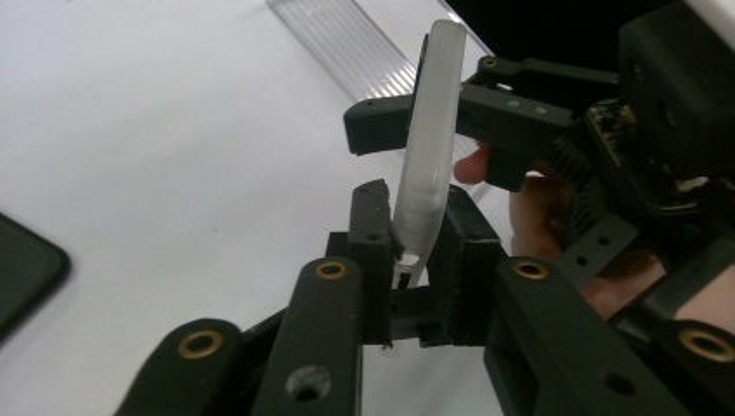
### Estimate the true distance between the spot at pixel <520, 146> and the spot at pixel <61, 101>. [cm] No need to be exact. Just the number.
27

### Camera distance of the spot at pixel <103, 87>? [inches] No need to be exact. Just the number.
10

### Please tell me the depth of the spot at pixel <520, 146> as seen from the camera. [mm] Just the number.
149

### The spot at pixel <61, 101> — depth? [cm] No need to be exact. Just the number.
24

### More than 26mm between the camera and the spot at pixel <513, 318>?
yes

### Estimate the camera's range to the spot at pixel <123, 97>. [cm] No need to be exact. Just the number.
25

